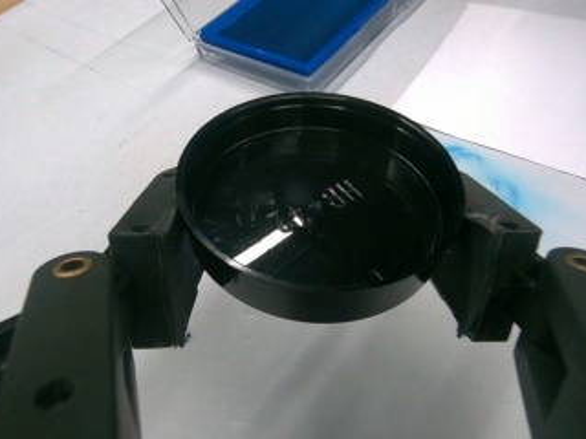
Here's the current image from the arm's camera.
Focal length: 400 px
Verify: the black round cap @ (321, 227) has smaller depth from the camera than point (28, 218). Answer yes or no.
yes

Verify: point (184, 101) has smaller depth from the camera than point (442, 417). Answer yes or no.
no

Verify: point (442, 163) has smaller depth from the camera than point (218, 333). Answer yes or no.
yes

